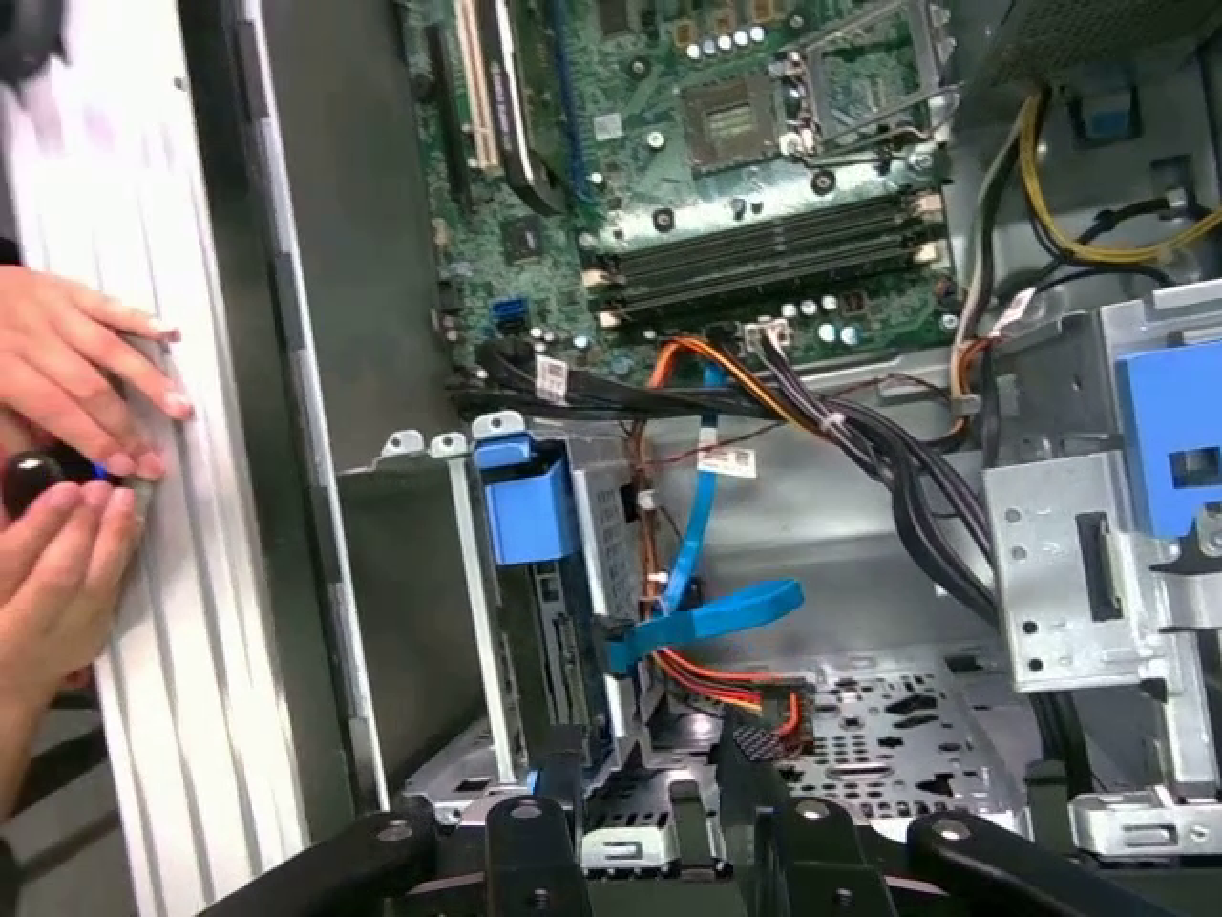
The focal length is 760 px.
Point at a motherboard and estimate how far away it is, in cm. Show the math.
Position in the image: (652, 170)
Edges: (428, 191), (940, 191)
Apparent size = 940 - 428 = 512 px
True size: about 25.0 cm
Depth = focal length * true size / apparent size = 760 * 25.0 / 512 = 37.1 cm
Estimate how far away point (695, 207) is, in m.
0.36
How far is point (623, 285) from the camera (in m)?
0.37
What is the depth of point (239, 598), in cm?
46.3
